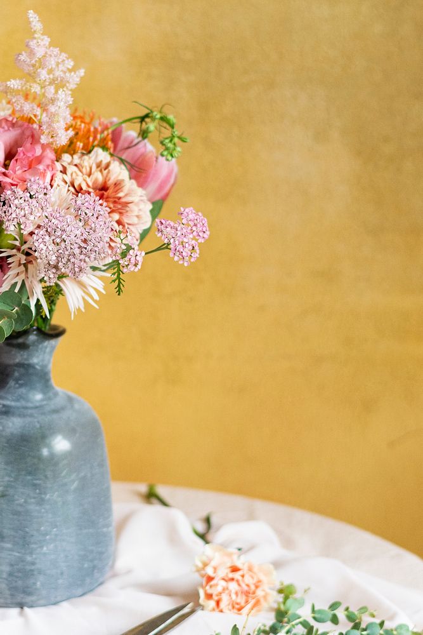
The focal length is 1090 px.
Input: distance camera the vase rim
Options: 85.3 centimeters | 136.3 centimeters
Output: 85.3 centimeters
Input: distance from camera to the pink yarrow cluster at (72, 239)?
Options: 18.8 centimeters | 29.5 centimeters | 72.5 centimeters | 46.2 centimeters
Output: 72.5 centimeters
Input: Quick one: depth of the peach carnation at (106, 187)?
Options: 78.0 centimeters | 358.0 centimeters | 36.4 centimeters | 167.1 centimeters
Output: 78.0 centimeters
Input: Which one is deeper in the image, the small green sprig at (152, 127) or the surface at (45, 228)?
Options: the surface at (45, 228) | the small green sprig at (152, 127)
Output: the small green sprig at (152, 127)
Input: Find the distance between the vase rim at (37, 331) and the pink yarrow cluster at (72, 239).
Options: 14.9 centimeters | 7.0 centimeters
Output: 14.9 centimeters
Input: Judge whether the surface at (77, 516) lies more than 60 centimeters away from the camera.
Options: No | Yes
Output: Yes
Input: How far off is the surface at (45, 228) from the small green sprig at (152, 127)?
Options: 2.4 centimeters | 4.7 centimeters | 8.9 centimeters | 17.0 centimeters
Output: 17.0 centimeters
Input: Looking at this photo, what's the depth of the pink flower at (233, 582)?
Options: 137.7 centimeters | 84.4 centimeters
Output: 84.4 centimeters
